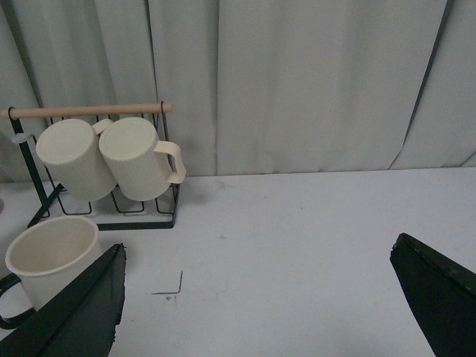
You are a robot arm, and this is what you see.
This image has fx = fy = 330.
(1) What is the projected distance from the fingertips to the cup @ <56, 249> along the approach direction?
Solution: 22.5 cm
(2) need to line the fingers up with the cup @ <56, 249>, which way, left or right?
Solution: Left
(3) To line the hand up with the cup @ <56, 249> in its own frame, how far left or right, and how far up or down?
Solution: Left 21.2 cm, down 21.7 cm
